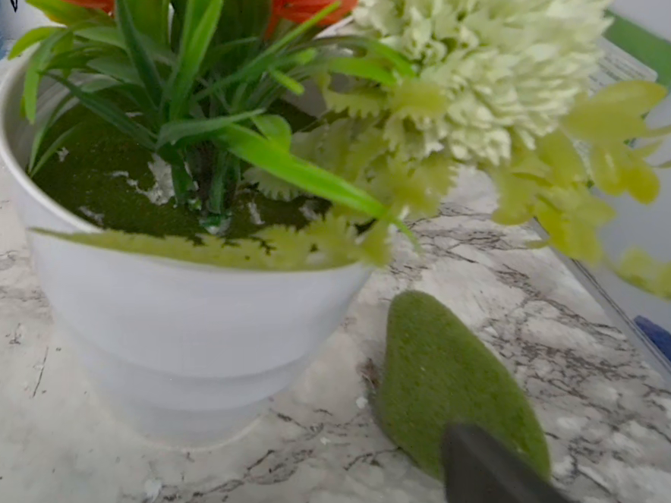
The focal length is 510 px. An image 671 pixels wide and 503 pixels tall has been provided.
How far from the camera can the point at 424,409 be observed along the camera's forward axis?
21.8 cm

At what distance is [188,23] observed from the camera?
0.311 feet

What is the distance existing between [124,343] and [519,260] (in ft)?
0.824

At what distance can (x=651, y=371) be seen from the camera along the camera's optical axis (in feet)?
0.979

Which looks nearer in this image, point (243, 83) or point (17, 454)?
point (243, 83)

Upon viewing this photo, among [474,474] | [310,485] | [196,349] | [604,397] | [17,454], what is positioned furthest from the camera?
[604,397]

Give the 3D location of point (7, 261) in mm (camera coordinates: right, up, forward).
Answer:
(-159, -7, 221)

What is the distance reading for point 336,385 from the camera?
23.7cm

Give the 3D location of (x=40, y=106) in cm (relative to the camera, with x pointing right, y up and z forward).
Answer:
(-8.8, 4.0, 13.4)

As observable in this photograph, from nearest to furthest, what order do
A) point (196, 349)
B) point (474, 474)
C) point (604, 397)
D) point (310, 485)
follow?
point (474, 474) → point (196, 349) → point (310, 485) → point (604, 397)

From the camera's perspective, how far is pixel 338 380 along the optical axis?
0.785 ft

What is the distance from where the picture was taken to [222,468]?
198mm

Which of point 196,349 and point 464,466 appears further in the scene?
point 196,349

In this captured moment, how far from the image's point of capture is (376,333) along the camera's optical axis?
0.861 ft

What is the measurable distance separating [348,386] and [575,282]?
15.6 centimetres

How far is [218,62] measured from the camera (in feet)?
0.364

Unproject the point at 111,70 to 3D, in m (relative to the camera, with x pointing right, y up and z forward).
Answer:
(-0.053, 0.040, 0.109)

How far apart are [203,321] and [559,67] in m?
0.094

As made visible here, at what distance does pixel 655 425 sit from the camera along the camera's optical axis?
0.906ft

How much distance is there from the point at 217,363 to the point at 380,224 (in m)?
0.060

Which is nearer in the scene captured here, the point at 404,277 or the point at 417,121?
the point at 417,121

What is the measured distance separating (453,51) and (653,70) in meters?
0.292

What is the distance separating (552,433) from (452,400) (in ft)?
0.196
